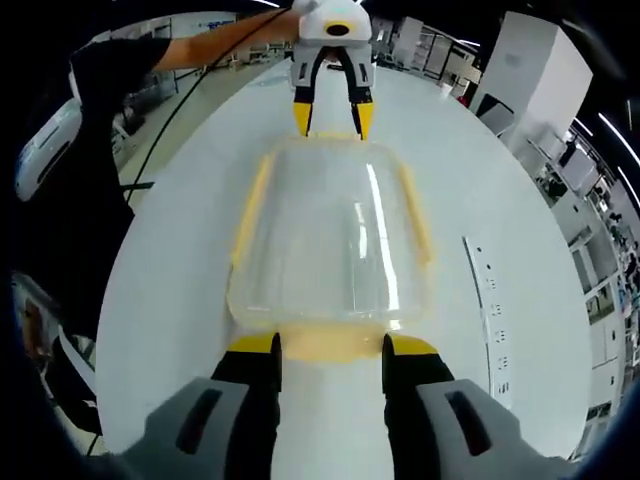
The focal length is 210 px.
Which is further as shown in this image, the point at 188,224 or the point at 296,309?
the point at 188,224

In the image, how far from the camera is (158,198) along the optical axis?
27.1 centimetres

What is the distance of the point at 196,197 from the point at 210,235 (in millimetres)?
87

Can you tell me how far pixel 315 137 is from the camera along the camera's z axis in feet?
0.762

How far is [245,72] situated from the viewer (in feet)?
8.176

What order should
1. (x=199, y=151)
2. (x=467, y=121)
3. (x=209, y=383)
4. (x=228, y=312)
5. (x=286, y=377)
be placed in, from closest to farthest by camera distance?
1. (x=209, y=383)
2. (x=286, y=377)
3. (x=228, y=312)
4. (x=199, y=151)
5. (x=467, y=121)

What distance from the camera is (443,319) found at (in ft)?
0.736

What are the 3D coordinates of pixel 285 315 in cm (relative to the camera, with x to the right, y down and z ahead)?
(-4.4, 6.8, 19.0)

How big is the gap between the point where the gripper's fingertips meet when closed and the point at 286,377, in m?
0.106

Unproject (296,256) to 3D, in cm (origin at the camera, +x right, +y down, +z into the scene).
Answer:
(-3.7, 1.3, 22.1)

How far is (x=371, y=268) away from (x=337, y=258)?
3.9 centimetres

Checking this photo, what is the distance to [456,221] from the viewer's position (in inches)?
12.46

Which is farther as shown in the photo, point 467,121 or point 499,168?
point 467,121

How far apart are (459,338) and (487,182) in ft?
1.379

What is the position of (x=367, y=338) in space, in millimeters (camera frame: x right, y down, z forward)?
(21, 55, 114)

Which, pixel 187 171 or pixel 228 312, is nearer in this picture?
pixel 228 312

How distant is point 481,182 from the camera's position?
408mm

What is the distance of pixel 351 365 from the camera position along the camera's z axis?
189 millimetres

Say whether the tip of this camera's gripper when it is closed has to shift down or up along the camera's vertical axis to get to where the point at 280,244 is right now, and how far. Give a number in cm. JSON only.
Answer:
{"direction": "up", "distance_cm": 5.5}

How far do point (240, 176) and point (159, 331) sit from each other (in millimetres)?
262

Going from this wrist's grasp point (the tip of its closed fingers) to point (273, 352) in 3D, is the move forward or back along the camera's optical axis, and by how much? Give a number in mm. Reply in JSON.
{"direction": "back", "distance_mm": 43}

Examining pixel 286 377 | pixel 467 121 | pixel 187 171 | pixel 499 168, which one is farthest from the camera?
pixel 467 121

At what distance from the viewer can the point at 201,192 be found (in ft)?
0.935

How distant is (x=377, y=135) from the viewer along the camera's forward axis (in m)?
0.433

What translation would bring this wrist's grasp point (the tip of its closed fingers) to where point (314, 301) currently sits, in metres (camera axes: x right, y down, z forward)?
(-0.028, 0.000, 0.073)

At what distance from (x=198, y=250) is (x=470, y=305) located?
372 millimetres

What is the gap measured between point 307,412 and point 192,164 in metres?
0.434
